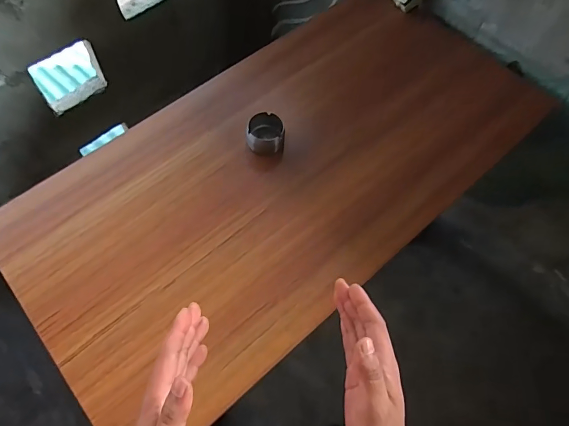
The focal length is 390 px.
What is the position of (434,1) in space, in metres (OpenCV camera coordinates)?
(0.412, -0.585, 1.137)

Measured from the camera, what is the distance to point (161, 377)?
0.321 metres

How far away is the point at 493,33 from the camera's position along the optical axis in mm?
1079

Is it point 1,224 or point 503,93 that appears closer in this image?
point 1,224

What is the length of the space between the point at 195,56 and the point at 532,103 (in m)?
1.190

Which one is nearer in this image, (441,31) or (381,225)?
(381,225)

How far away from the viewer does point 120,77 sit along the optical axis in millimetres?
1437

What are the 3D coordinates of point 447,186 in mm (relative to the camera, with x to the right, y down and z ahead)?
(348, -56, 869)

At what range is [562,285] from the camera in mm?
1415

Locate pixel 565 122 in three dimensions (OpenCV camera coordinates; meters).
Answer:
(0.812, -0.260, 1.205)

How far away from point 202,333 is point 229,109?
0.667 meters

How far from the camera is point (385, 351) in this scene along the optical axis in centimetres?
36.3

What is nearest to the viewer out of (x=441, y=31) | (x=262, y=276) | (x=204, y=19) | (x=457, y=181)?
(x=262, y=276)

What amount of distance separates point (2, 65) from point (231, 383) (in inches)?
44.54

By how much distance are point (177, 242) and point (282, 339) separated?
0.282 meters

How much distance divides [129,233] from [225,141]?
30.2cm

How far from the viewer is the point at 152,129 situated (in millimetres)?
917

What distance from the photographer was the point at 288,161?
0.877 meters

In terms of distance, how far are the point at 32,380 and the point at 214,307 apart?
1032 millimetres

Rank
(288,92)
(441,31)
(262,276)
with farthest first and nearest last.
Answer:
(441,31)
(288,92)
(262,276)

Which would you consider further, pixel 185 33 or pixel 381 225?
pixel 185 33

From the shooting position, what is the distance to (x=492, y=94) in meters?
0.973

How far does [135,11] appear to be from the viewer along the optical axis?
1356 millimetres
